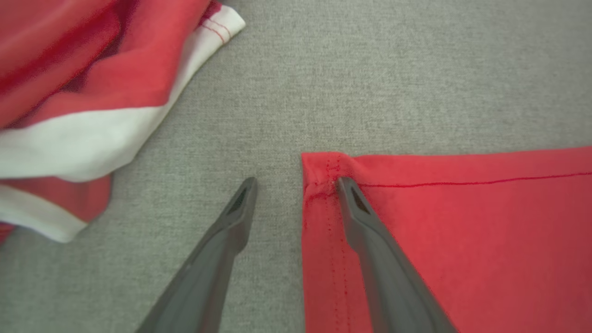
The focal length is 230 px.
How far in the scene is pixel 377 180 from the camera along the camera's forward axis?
10.0cm

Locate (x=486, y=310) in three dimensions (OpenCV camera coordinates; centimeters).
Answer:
(8.2, 6.4, 9.1)

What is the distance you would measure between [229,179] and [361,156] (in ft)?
0.192

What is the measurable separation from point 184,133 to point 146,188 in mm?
29

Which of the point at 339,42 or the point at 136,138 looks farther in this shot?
the point at 339,42

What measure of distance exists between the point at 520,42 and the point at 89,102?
206 millimetres

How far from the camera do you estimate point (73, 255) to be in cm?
9.2

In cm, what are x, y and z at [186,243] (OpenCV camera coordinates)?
(-4.5, 3.4, 9.2)

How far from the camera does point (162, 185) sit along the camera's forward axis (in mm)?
97

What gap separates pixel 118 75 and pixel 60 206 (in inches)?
2.01

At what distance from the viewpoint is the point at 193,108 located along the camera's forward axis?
0.105 metres

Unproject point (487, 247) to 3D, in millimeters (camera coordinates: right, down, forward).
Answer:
(86, 39, 97)

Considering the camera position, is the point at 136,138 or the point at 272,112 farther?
the point at 272,112

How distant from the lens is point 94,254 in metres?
0.092

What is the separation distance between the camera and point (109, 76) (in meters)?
0.082

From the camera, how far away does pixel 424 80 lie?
4.30 inches

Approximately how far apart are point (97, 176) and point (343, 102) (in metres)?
0.105

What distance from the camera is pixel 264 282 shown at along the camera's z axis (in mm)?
88

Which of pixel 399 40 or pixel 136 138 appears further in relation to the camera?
pixel 399 40

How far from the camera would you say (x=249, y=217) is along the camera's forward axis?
83 millimetres

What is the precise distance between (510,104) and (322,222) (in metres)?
0.109
